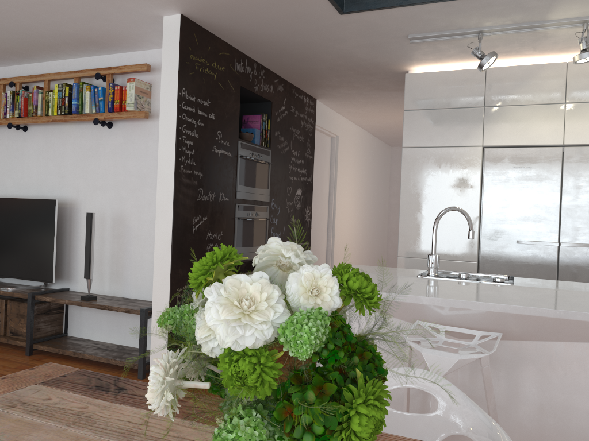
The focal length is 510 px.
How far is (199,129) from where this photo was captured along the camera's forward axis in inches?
141

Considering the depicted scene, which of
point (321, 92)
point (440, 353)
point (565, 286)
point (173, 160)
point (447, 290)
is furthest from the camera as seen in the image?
point (321, 92)

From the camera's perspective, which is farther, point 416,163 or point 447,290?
point 416,163

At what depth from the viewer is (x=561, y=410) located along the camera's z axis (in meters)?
2.14

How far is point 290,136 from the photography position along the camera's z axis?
16.4ft

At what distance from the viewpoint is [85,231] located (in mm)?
4013

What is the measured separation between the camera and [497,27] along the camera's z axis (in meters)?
3.32

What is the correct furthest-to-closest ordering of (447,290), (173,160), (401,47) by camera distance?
(401,47) → (173,160) → (447,290)

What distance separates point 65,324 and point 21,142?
5.66ft

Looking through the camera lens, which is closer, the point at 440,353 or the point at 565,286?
the point at 440,353

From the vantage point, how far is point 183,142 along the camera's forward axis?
341 cm

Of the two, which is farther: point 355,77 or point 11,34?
point 355,77

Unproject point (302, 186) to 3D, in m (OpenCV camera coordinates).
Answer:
(0.08, -0.35, 5.32)

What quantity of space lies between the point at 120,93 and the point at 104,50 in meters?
0.46

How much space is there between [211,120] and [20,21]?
1.50 meters

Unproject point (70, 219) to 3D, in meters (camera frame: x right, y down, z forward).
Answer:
(-1.95, -0.01, 4.44)

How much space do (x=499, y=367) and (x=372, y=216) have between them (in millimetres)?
5770

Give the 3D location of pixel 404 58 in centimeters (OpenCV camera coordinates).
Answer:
(88, -129, 406)

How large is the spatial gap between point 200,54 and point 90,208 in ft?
5.62

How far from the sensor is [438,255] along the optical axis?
111 inches

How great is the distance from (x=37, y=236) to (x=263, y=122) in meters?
2.16

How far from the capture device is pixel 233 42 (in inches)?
151

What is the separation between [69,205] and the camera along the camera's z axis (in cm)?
444
